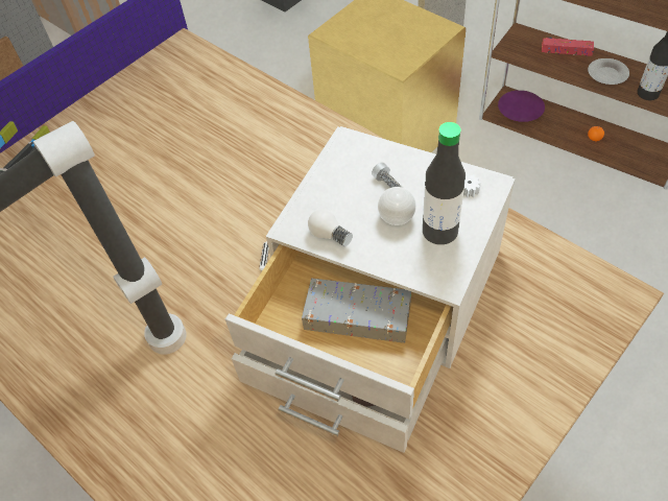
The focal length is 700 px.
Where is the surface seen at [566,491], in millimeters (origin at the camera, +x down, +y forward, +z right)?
(696, 2036, 672)

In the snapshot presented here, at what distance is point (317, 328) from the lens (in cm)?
117.5

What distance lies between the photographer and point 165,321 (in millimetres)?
1257

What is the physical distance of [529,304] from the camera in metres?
1.32

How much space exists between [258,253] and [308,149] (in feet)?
0.98

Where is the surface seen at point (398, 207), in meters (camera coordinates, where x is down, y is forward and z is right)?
(-0.070, 1.133, 0.103)

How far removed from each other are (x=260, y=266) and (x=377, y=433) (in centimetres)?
42.6

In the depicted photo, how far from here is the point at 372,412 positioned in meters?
1.11

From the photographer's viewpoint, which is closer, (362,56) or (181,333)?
(181,333)

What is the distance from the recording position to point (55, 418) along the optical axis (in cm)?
124.8

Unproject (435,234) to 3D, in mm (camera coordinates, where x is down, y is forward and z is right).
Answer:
(-26, 1133, 164)

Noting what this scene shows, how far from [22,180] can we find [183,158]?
644mm

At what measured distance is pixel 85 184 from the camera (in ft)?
3.26

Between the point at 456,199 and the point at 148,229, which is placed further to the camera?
the point at 148,229

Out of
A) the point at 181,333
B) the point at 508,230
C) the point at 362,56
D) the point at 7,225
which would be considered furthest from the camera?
the point at 362,56

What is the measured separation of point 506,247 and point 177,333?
2.163 ft

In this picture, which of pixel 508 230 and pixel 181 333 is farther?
pixel 508 230

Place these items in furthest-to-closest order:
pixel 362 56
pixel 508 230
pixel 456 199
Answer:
pixel 362 56
pixel 508 230
pixel 456 199

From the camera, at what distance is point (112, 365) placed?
1302mm

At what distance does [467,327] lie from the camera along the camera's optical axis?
129.7 cm

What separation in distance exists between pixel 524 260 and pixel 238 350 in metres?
0.58

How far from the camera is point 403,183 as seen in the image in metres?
1.24

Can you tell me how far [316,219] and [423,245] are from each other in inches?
7.07
